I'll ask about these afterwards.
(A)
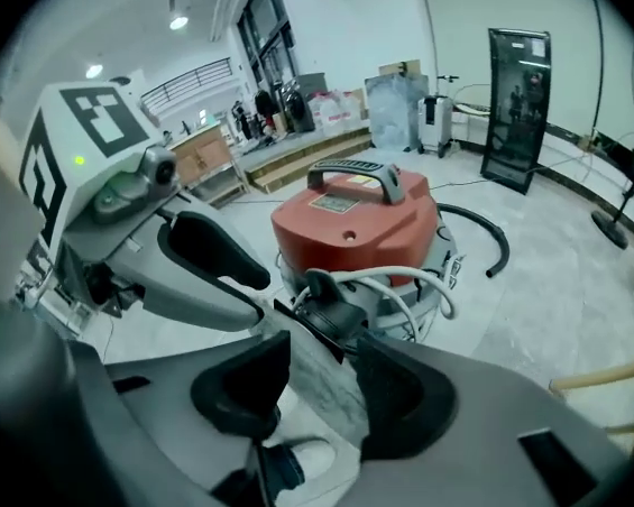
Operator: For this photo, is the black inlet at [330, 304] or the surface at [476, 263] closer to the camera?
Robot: black inlet at [330, 304]
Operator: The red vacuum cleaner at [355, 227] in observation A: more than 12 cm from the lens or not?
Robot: Yes
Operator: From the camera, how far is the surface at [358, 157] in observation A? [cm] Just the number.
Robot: 167.6
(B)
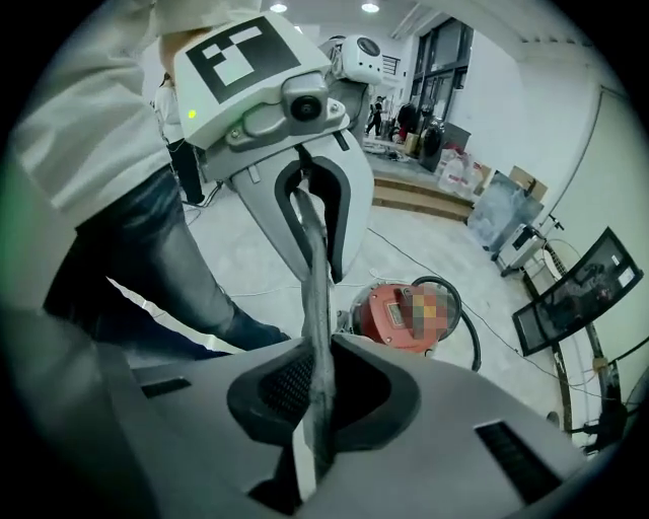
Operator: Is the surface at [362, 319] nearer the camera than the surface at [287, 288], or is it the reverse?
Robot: surface at [362, 319]
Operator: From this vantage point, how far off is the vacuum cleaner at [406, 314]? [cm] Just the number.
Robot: 37.2
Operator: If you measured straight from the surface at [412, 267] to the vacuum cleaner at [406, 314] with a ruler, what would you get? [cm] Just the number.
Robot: 82.5
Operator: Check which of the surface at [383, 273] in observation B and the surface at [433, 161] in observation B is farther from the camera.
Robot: surface at [433, 161] in observation B
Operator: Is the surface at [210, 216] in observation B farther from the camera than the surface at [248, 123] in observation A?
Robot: No
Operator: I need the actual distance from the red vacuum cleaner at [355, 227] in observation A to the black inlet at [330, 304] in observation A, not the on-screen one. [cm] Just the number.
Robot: 8.1
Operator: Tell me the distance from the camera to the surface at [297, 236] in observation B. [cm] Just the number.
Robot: 11.5
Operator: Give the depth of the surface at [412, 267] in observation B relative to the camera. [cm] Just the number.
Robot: 107.2
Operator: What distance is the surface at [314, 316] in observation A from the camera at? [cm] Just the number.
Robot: 15.8
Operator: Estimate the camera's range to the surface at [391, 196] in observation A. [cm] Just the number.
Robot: 17.2
